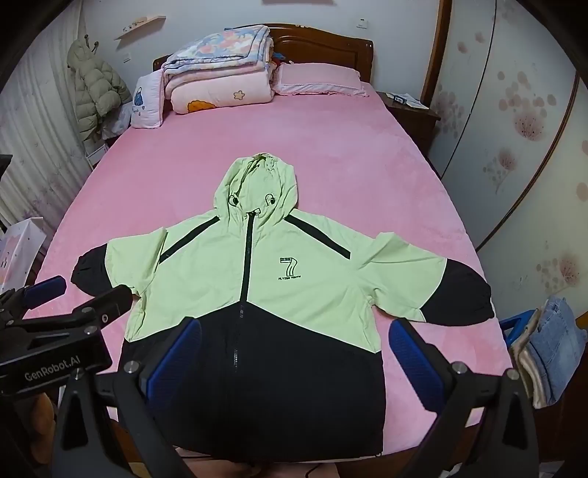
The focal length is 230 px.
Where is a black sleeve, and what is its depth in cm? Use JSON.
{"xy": [460, 301], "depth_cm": 43.9}
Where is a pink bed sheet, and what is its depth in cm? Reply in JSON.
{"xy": [362, 173], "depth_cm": 71.4}
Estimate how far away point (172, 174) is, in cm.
72.9
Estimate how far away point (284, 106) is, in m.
1.063
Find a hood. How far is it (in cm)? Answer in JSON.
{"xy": [260, 183], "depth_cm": 63.8}
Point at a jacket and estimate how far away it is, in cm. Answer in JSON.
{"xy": [282, 286], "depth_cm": 48.8}
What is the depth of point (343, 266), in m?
0.501
